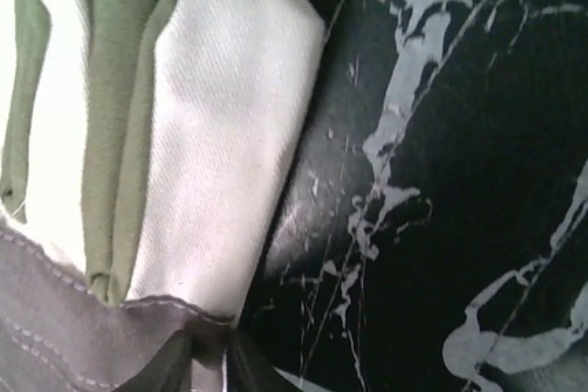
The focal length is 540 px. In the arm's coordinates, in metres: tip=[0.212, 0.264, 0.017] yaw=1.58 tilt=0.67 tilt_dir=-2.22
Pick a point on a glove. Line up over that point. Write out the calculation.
Glove: at (111, 129)
Going straight down, the gripper lands at: (211, 342)
Error right in the image: about -0.014 m
Error up in the image: about 0.059 m
Image right, in the arm's axes = (cos(yaw), sin(yaw)) = (cos(1.58), sin(1.58)) = (-0.009, 1.000)
Image up, in the arm's axes = (-sin(yaw), cos(yaw)) = (-1.000, -0.009)
Move = error right * image right + error up * image up = -0.014 * (-0.009, 1.000) + 0.059 * (-1.000, -0.009) = (-0.059, -0.015) m
Goal = tip + move = (0.212, 0.264) + (-0.059, -0.015) = (0.153, 0.249) m
Length of the move = sqrt((-0.059)^2 + (-0.015)^2) = 0.061 m
Already lined up (within 0.02 m)? 0.061 >= 0.02, so no
